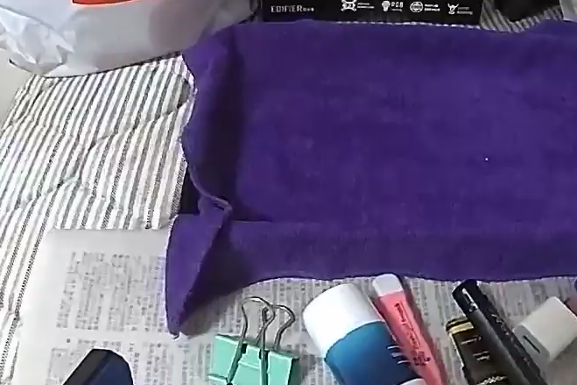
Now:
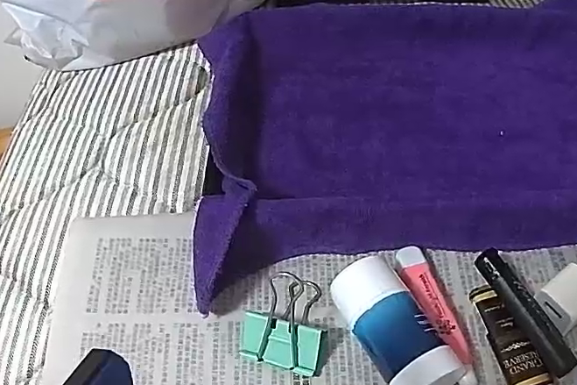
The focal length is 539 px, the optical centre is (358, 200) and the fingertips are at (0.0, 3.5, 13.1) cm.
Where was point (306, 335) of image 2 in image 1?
[276, 361]
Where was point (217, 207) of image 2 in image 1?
[191, 226]
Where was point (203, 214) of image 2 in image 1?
[177, 232]
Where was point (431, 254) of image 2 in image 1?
[408, 283]
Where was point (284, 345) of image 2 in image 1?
[254, 371]
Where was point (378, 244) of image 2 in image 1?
[355, 270]
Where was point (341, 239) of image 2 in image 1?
[317, 264]
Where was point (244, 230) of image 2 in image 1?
[218, 251]
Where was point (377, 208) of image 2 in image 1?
[355, 233]
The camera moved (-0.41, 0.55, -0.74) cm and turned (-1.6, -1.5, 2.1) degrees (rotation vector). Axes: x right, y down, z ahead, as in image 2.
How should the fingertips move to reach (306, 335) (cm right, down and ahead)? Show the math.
Match in image 1: (276, 361)
Lens distortion: too large to triangulate
Depth by eye: about 26.2 cm
Right of the camera: about -2.6 cm
Down from the camera: about 6.7 cm
From the fingertips = (right, down, depth) - fingertips = (-2.6, 6.7, 26.2) - (0.0, 3.5, 13.1) = (-2.6, 3.2, 13.1) cm
Would closing now pinch that exact spot? no
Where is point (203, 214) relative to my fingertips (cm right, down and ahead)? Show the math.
Match in image 1: (177, 232)
Lens distortion: too large to triangulate
Depth by eye: about 28.4 cm
Right of the camera: about -8.4 cm
Down from the camera: about 0.8 cm
From the fingertips = (right, down, depth) - fingertips = (-8.4, 0.8, 28.4) - (0.0, 3.5, 13.1) = (-8.4, -2.7, 15.3) cm
Would closing now pinch that exact spot? no
